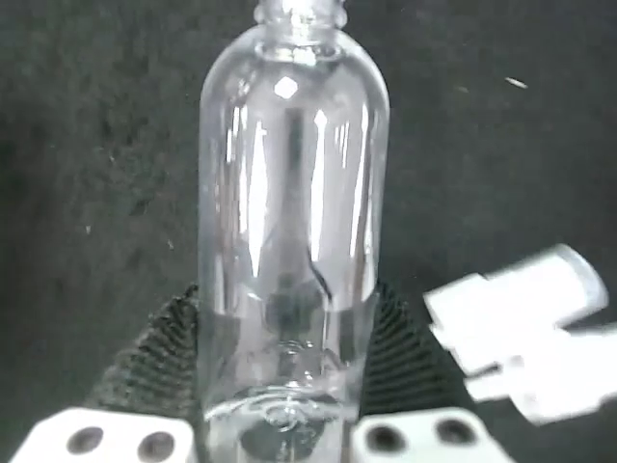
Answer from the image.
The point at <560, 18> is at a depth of 4.6 in.
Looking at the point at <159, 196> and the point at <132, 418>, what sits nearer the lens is the point at <132, 418>.
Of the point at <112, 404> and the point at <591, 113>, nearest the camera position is the point at <112, 404>.
